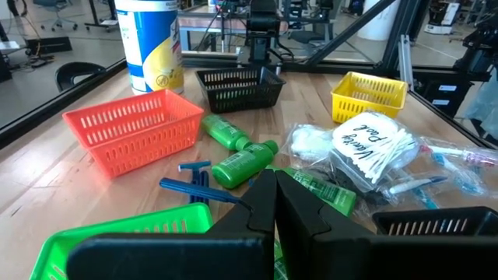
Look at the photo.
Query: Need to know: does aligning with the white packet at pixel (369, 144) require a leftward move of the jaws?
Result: no
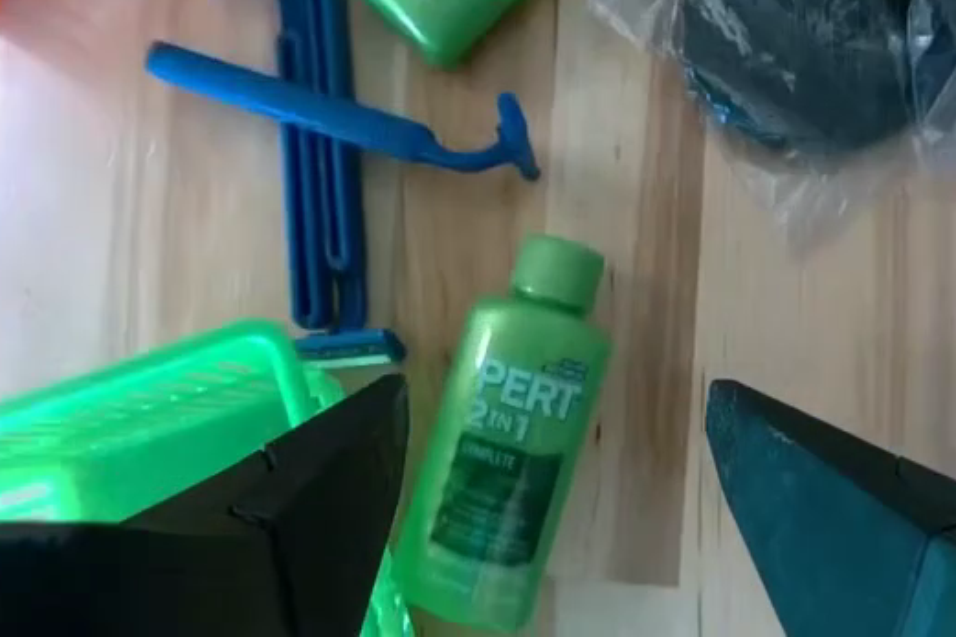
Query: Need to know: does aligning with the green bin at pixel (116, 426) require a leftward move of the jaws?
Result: yes
